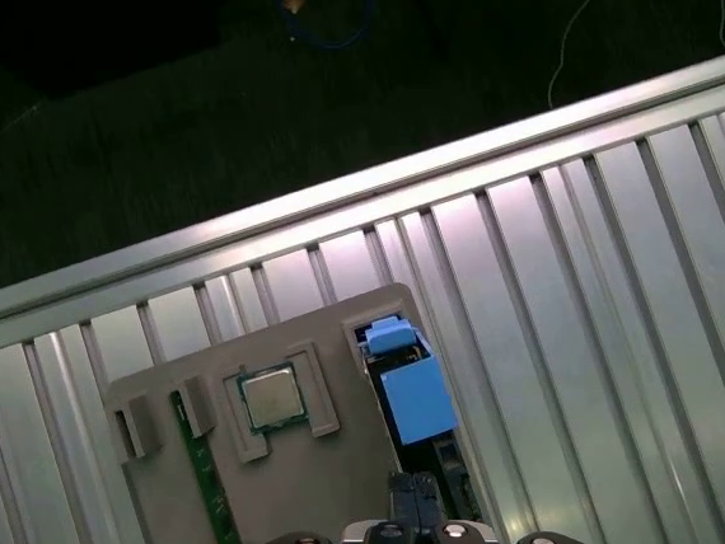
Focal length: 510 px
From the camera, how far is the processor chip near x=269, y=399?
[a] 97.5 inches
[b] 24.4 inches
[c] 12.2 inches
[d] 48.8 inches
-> [c] 12.2 inches
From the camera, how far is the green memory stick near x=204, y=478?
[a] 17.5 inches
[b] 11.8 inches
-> [b] 11.8 inches
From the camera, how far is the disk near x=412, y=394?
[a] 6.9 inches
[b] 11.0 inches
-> [a] 6.9 inches
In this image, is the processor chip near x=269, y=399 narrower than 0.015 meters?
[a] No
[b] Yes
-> [a] No
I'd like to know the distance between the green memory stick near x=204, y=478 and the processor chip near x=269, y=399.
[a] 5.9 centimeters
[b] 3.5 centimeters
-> [a] 5.9 centimeters
